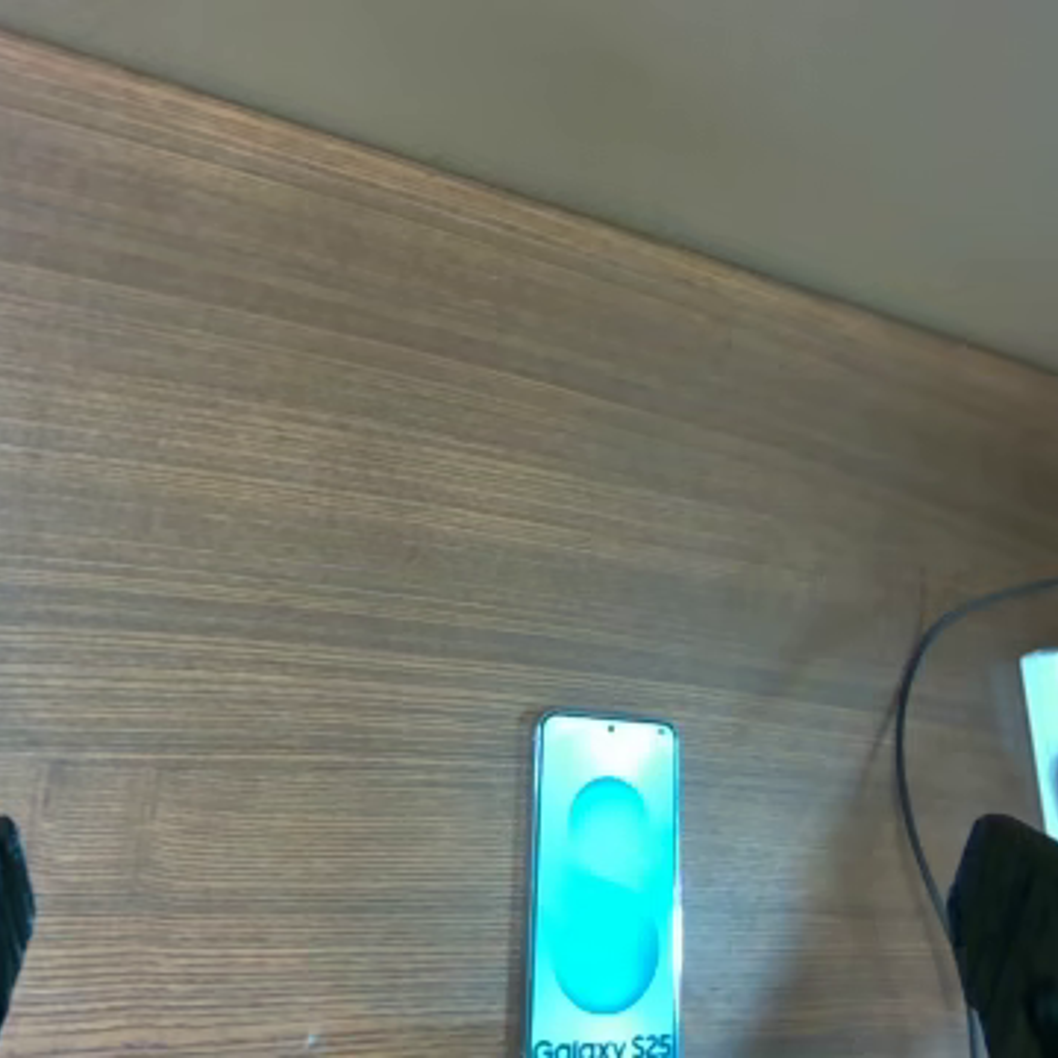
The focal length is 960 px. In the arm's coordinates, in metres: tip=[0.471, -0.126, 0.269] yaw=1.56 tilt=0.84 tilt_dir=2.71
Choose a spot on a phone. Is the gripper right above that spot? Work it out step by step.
Phone: at (603, 847)
Spot straight below the gripper: (169, 824)
Gap right in the picture ≈ 0.176 m
Gap up in the picture ≈ -0.008 m
Picture right, in the arm's axes = (cos(yaw), sin(yaw)) = (cos(1.56), sin(1.56)) = (0.011, 1.000)
Picture up, in the arm's axes = (-sin(yaw), cos(yaw)) = (-1.000, 0.011)
Move = gap right × picture right + gap up × picture up = 0.176 × (0.011, 1.000) + (-0.008) × (-1.000, 0.011) = (0.010, 0.176) m
Goal = tip + move = (0.471, -0.126) + (0.010, 0.176) = (0.481, 0.050) m
Length of the move = √(0.010² + 0.176²) = 0.176 m
Lined up (within 0.02 m)? 0.176 ≥ 0.02, so no
